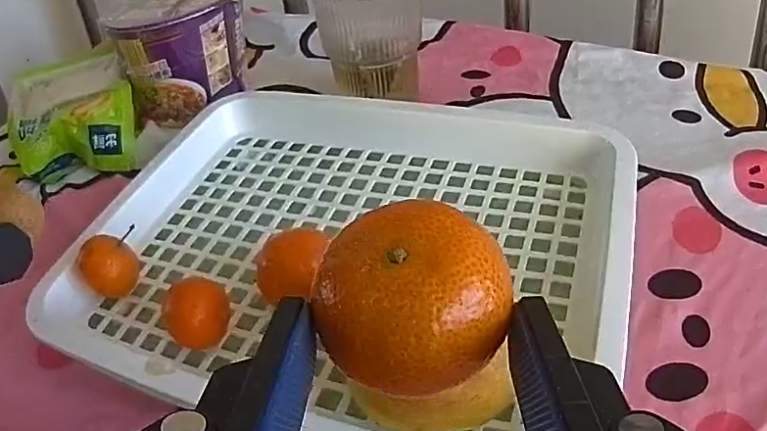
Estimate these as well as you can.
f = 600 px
### How wide does the hand have to open to take the large orange at column 411, row 301 in millimetres? Answer in a sentence.
I'd put it at 39 millimeters.

### Give the depth of the tangerine at column 292, row 257 relative to the camera. Measure in millimetres. Answer in a sentence.
I'd estimate 295 millimeters.

### Which object has the greater depth, the white slotted tray or the large orange at column 411, row 301? Answer in a sentence.
The white slotted tray lies farther out.

